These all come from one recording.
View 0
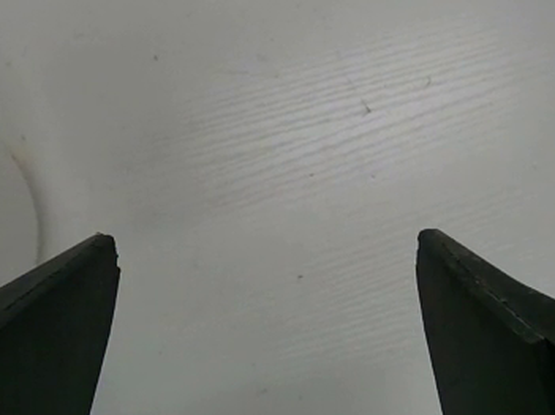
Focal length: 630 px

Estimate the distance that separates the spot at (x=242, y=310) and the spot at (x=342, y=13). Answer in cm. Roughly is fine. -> ~18cm
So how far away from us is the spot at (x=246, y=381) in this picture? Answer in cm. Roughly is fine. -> Its depth is about 34cm.
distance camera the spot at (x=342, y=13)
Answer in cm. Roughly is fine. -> It's about 35cm away.
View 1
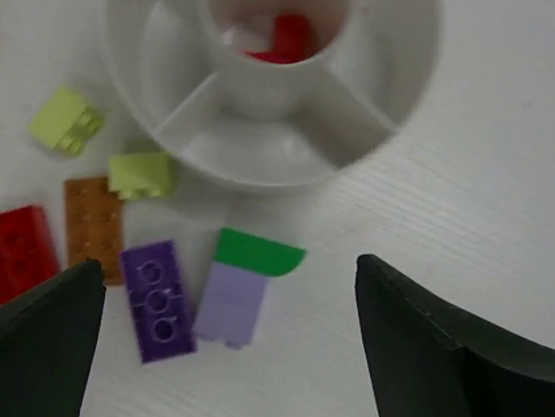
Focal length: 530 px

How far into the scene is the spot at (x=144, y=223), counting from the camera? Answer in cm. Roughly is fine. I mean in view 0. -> Close to 35cm.
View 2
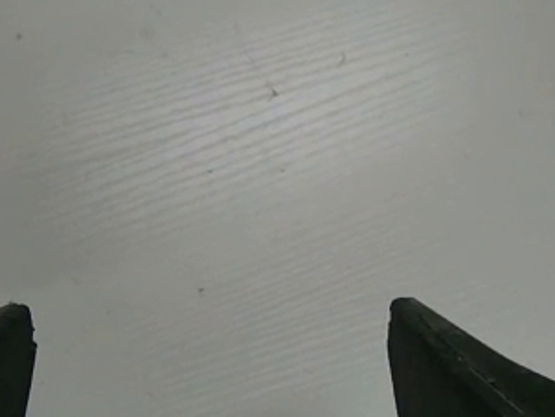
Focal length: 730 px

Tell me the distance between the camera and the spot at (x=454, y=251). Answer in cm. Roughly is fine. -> 35cm from the camera.
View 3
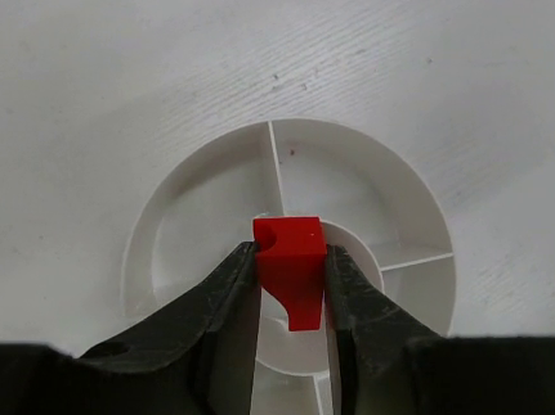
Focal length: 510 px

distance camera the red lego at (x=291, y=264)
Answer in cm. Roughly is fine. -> Looks like 14cm.
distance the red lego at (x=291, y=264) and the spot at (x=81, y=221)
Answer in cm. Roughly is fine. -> About 20cm, straight-line.
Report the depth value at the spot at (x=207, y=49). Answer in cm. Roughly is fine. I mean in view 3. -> That's 30cm.
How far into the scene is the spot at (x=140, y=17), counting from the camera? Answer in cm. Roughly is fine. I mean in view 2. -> Roughly 34cm from the viewpoint.
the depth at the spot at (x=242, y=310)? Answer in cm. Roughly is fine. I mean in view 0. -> 34cm from the camera.
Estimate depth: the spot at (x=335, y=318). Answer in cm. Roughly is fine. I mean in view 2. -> Roughly 34cm.
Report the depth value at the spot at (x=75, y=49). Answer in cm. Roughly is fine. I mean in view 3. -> It's about 30cm away.
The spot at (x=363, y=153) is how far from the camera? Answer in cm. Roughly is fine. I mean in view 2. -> Its depth is about 35cm.
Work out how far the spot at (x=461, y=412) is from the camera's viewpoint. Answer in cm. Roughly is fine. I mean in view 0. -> 11cm, roughly.
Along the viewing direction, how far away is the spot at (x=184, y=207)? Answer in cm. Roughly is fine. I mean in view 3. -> Maybe 30cm.
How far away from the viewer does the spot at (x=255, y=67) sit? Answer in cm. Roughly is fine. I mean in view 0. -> I'd estimate 35cm.
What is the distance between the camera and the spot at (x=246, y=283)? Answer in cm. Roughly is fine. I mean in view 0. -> Roughly 34cm from the viewpoint.
